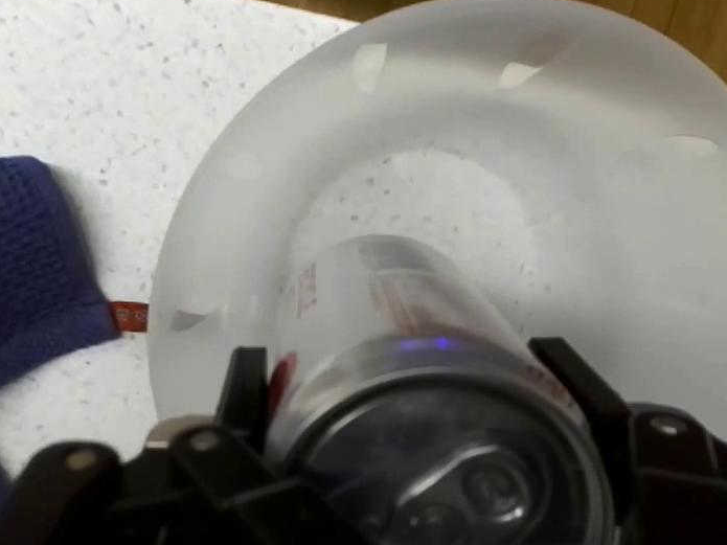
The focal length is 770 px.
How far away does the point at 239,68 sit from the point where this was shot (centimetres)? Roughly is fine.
29 cm
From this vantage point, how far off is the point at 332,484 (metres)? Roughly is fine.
0.13 m
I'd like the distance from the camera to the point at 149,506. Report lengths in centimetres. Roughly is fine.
11 cm
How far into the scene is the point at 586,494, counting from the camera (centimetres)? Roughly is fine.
14 cm
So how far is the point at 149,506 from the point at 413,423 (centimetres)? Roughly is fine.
5 cm
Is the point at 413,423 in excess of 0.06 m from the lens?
Yes
